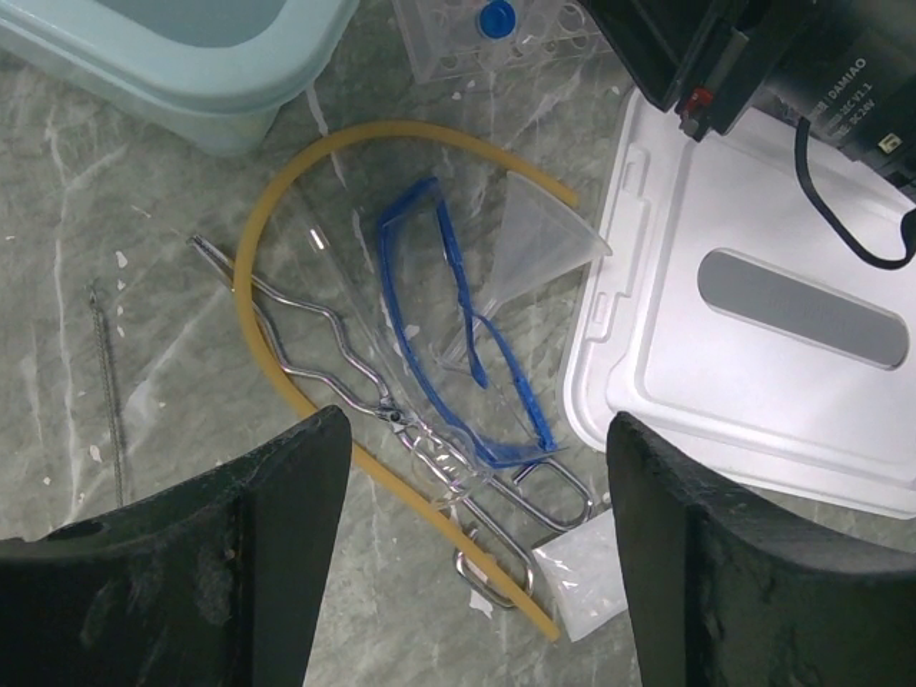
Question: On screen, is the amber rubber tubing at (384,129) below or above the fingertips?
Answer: above

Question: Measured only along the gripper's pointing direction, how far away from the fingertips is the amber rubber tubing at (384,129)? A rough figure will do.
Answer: 0.19 m

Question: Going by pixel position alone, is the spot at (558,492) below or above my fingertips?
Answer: below

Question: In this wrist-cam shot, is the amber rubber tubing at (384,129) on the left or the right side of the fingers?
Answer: left

